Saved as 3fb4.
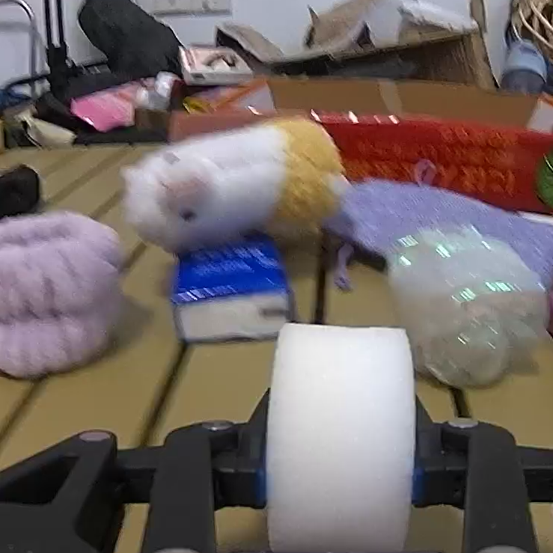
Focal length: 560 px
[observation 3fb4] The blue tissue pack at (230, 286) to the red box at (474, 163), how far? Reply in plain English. Looks like 24.5 centimeters.
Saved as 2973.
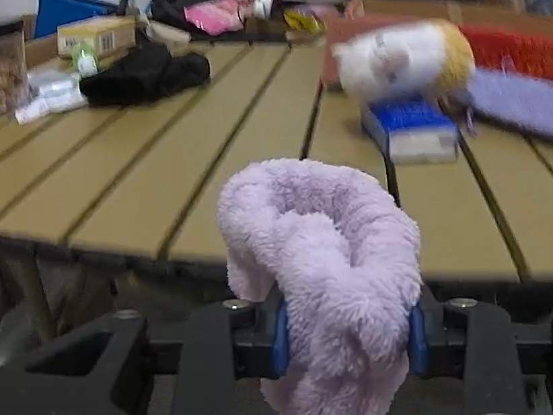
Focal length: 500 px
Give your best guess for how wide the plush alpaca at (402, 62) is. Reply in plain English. roughly 5.5 centimeters
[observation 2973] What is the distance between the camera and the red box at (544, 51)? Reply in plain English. It's 51.6 centimeters away.
